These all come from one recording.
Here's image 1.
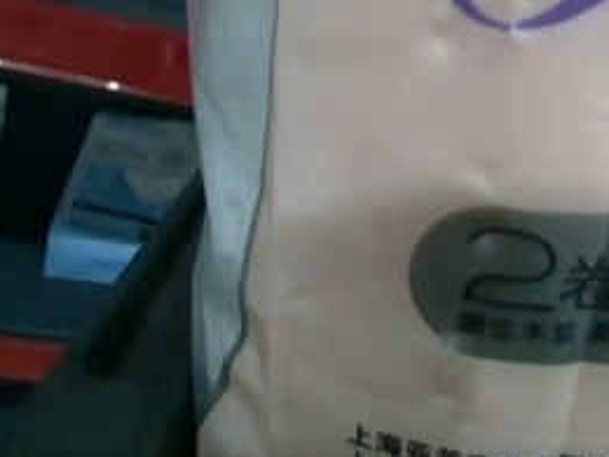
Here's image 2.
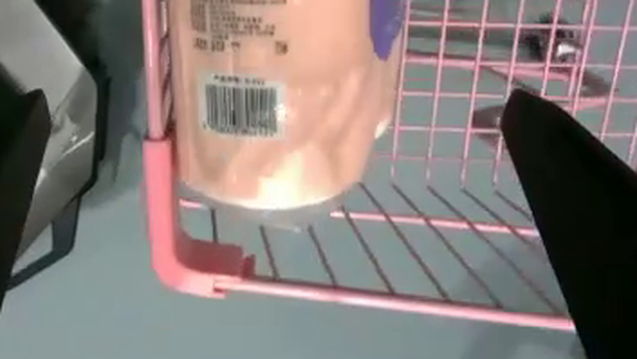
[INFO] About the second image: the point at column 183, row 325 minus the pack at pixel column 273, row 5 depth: 89 cm
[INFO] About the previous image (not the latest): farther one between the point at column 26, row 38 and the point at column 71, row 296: The point at column 71, row 296
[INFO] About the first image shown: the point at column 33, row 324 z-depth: 72 cm
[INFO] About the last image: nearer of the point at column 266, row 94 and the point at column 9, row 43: The point at column 266, row 94
